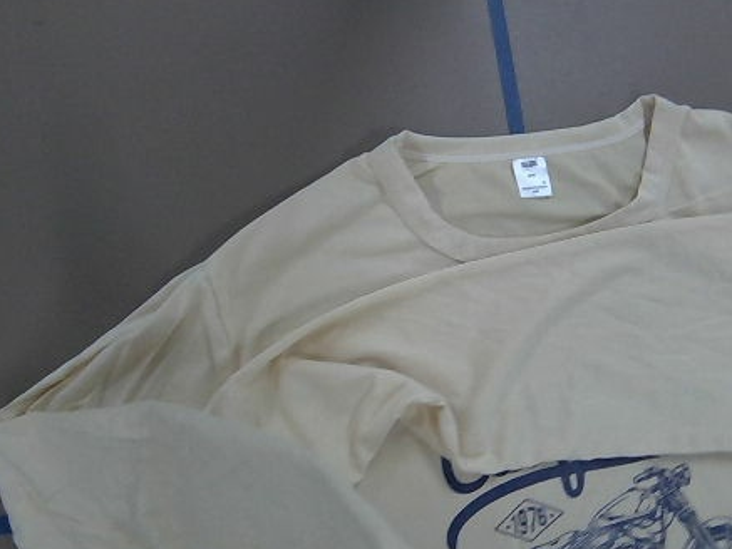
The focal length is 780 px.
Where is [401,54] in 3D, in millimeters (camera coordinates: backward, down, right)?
(-477, -136, 22)

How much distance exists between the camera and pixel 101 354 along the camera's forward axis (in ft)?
1.44

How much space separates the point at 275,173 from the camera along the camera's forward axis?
463 mm

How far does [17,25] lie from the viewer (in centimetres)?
47.2

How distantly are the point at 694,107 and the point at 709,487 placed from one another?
231mm

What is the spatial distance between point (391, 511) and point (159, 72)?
288 millimetres

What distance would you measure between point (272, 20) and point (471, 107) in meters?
0.13

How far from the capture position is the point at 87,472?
1.248 feet

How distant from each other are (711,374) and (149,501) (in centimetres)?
31.7

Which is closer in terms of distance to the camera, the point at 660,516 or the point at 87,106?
the point at 660,516

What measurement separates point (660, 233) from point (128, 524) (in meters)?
0.33

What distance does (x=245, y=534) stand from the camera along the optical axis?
0.31m

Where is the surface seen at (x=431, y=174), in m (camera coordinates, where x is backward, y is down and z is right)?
(-0.466, -0.060, 0.039)

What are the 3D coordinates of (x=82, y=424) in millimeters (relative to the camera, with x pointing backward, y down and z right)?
(-389, 73, -137)

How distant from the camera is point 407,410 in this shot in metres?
0.44

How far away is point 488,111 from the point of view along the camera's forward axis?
0.47m

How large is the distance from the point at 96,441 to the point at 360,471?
5.51 inches

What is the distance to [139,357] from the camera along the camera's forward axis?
0.44 metres

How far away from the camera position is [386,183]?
18.17 inches

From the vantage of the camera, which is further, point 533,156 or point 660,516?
point 533,156
